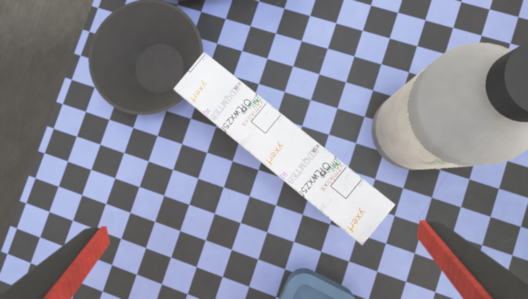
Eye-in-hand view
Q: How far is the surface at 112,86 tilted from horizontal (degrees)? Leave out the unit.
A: 53
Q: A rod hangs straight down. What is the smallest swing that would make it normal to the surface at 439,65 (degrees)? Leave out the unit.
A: 58
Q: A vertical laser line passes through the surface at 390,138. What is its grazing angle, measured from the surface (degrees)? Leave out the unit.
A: 0
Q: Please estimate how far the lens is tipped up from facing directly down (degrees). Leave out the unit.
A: 7
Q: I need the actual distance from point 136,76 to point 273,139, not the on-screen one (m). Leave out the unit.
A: 0.16
